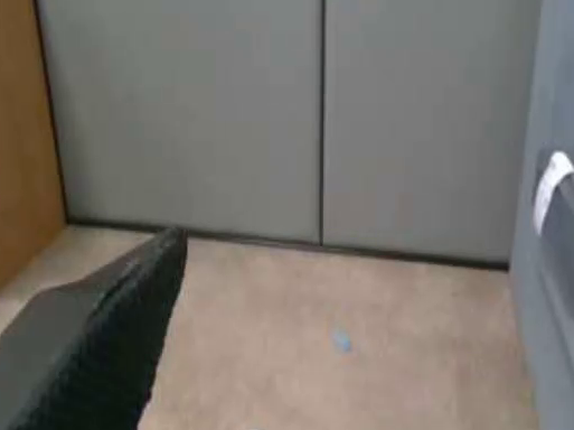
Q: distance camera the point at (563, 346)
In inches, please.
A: It's 24.0 in away.
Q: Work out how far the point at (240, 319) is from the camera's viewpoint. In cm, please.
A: I'd estimate 99.5 cm.
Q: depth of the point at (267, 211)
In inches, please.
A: Approximately 47.2 in.
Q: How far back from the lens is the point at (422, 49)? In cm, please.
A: That's 100.6 cm.
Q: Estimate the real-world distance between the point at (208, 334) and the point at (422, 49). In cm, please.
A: ~54.8 cm
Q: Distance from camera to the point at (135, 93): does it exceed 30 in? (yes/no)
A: Yes
